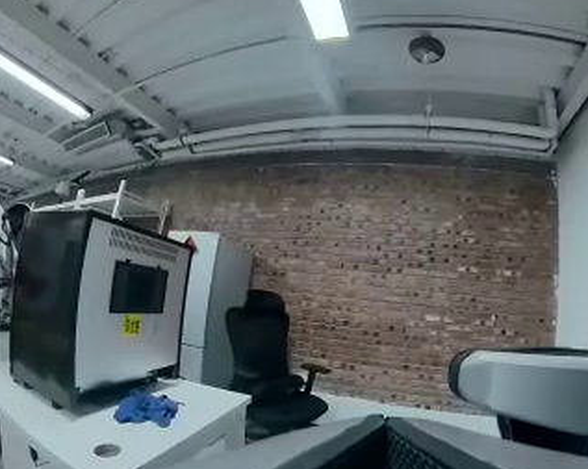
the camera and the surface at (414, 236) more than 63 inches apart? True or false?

True.

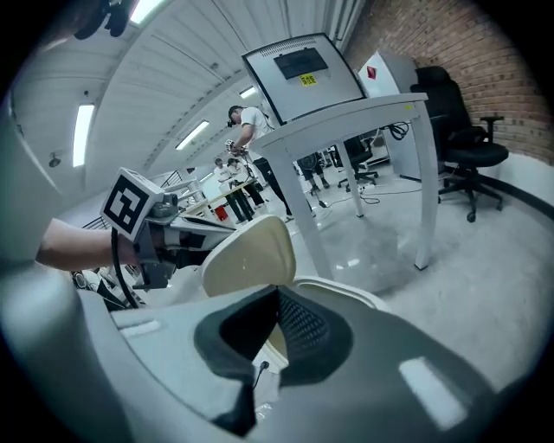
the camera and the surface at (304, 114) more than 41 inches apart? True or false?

False.

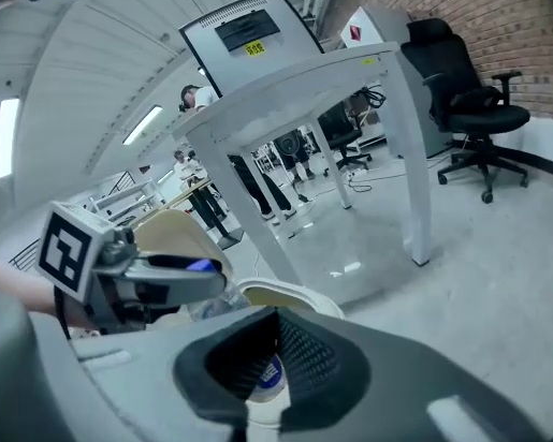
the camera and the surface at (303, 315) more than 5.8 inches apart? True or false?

False.

